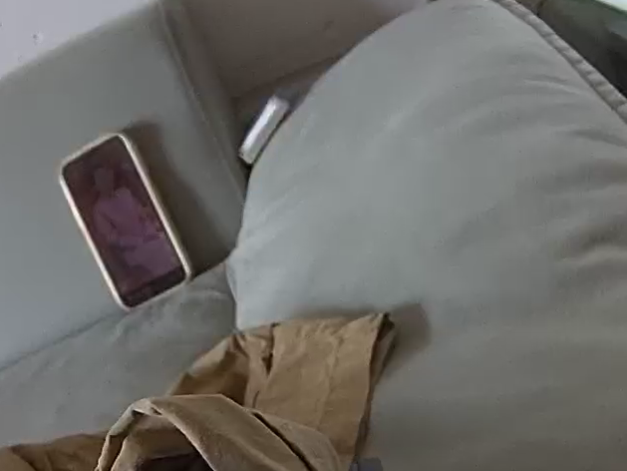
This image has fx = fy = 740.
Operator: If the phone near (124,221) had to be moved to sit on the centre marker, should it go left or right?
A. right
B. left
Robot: A
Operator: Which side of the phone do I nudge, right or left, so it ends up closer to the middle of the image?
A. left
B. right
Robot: A
